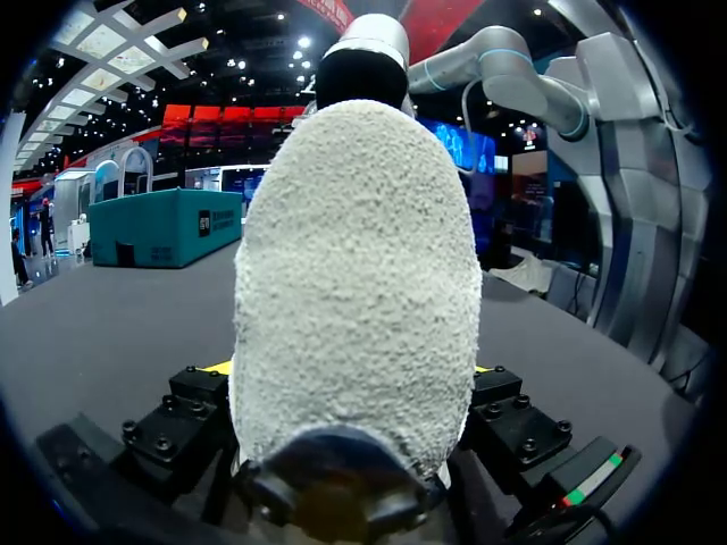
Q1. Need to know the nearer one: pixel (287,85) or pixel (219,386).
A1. Pixel (219,386).

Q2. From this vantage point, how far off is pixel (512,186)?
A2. Around 4096 mm.

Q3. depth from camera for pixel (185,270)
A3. Around 340 mm.

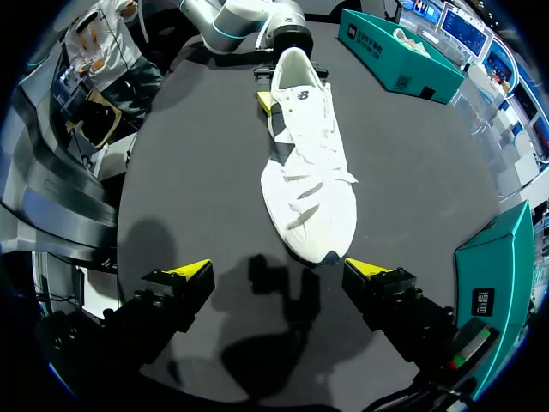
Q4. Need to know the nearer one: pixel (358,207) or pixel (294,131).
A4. Pixel (294,131).

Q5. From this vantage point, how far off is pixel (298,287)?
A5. Around 210 mm.

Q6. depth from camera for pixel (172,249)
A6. Around 228 mm.

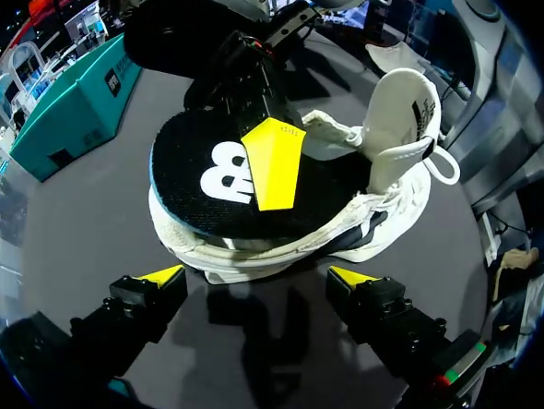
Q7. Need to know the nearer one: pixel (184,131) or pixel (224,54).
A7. Pixel (184,131).

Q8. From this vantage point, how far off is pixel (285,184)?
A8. Around 86 mm.

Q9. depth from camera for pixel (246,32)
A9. Around 87 mm.

